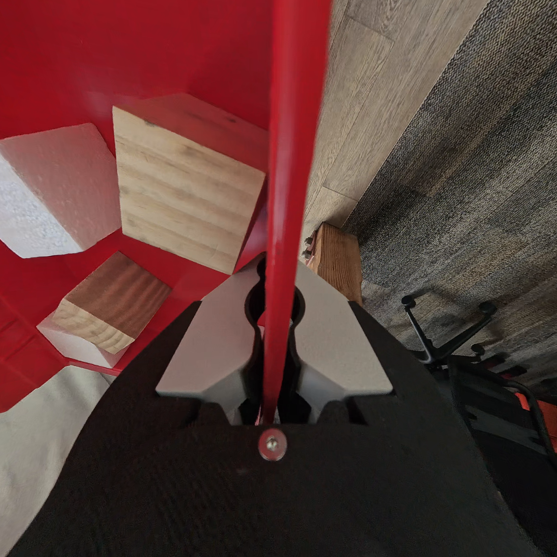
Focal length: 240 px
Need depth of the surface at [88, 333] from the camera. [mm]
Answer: 171 mm
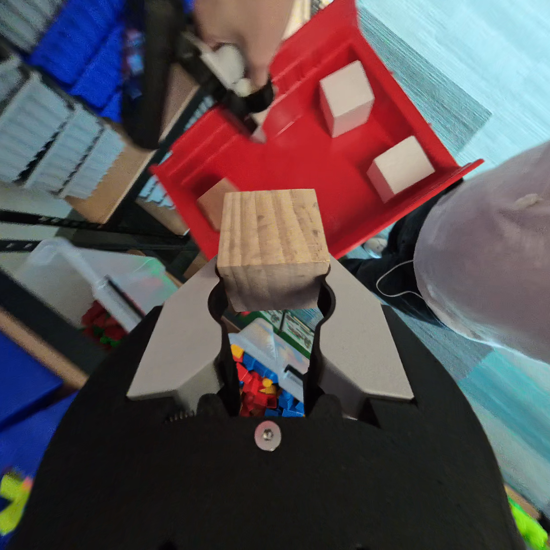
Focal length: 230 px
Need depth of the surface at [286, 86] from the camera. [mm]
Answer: 281 mm
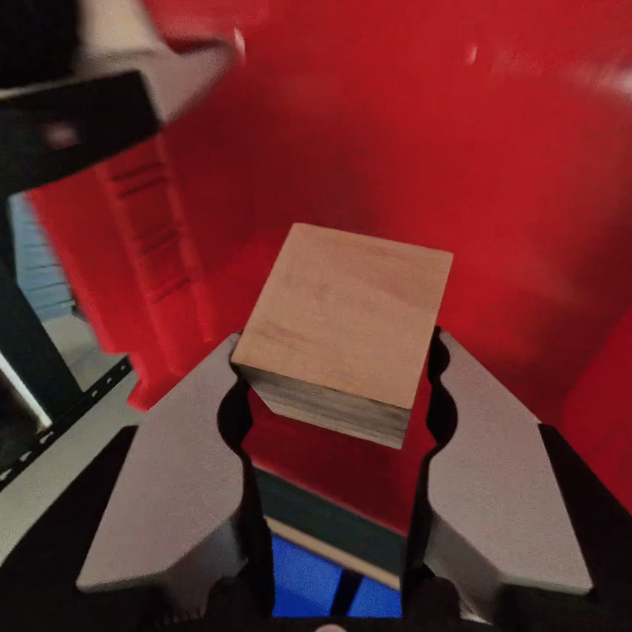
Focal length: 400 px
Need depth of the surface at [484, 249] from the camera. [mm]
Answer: 177 mm
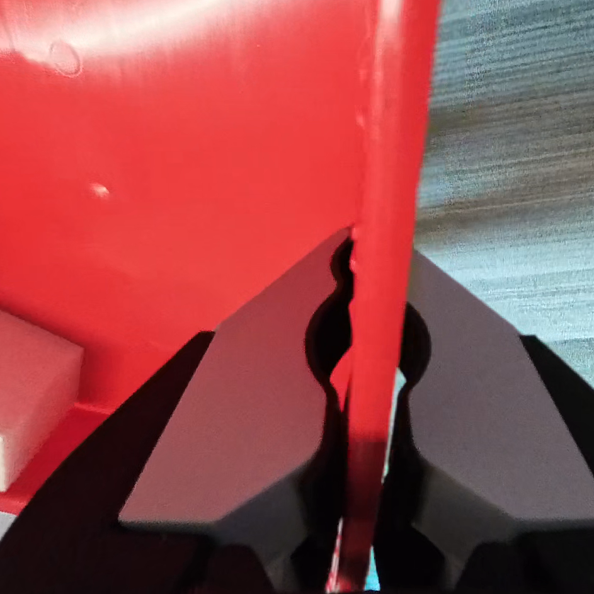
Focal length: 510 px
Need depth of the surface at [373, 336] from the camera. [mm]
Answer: 71 mm
